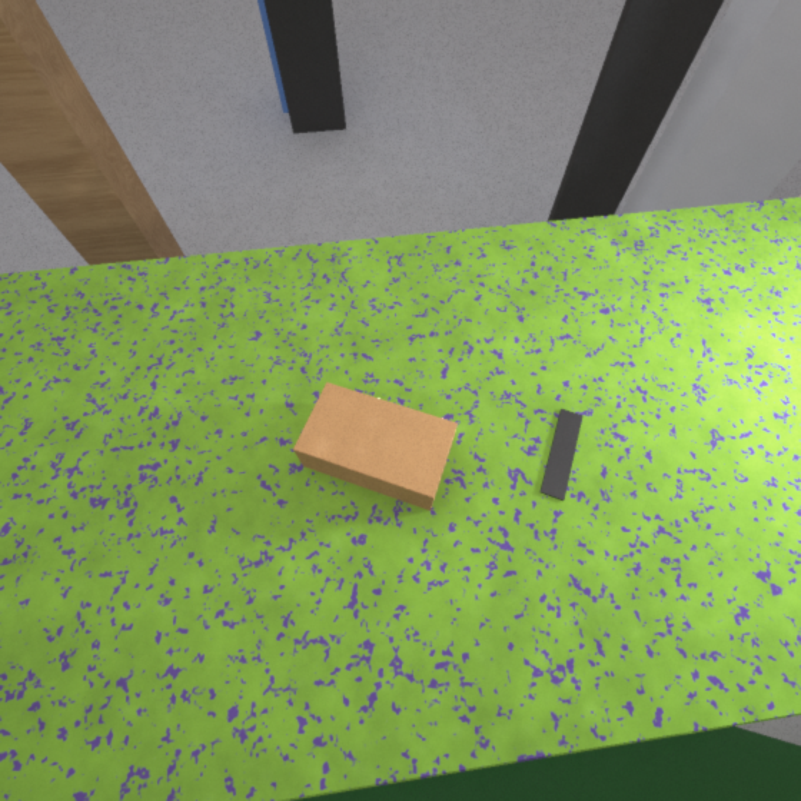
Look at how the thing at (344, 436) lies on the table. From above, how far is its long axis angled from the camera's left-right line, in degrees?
approx. 20 degrees
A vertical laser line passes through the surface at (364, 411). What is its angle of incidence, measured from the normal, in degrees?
approx. 0 degrees
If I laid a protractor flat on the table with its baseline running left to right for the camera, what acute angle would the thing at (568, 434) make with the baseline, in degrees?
approx. 68 degrees
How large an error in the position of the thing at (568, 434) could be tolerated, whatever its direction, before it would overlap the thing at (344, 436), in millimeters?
approx. 119 mm
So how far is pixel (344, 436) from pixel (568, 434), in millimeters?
approx. 291 mm
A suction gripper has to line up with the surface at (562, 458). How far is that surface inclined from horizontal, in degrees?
approx. 0 degrees
